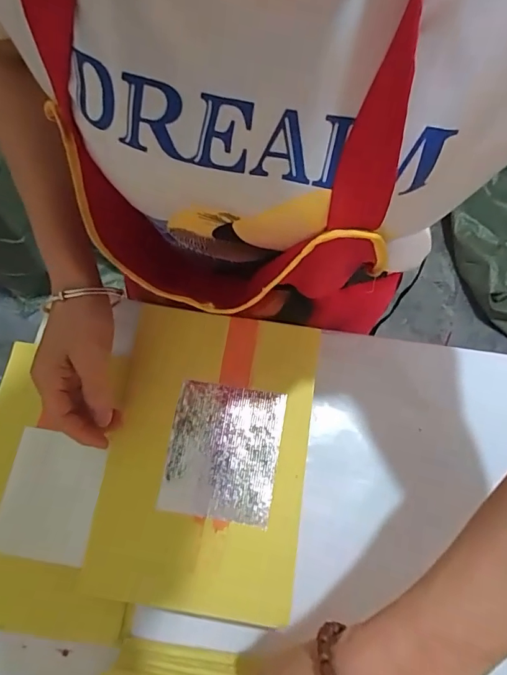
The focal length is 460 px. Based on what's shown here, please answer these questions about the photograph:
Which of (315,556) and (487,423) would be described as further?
(487,423)

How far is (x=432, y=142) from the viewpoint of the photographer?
180 millimetres

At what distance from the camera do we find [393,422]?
0.44 meters

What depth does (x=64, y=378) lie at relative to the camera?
322 millimetres

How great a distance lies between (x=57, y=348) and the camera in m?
0.33

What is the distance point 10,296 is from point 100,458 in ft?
3.50

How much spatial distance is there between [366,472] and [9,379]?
1.122ft

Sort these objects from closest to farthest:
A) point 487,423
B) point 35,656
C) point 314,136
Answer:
point 314,136 < point 35,656 < point 487,423

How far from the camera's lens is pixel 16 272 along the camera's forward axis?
1201 millimetres

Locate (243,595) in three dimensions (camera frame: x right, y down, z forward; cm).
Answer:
(-0.8, 19.2, 34.0)

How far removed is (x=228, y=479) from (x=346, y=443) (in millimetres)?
129

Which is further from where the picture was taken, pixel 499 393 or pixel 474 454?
pixel 499 393

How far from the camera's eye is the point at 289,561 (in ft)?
1.14

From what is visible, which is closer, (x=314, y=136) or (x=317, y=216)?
(x=314, y=136)

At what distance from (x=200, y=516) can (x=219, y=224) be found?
0.772 feet

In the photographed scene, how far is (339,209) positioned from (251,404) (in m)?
0.22

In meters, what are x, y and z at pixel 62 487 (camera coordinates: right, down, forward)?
(-0.233, 0.184, 0.557)

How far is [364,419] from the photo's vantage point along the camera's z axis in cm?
44.2

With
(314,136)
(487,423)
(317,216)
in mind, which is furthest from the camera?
(487,423)

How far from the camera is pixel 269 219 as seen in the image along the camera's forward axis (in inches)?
8.65

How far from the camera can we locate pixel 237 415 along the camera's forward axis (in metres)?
0.38

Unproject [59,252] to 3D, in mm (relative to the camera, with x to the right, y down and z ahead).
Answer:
(-141, -62, 333)

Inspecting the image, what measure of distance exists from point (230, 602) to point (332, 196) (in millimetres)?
298
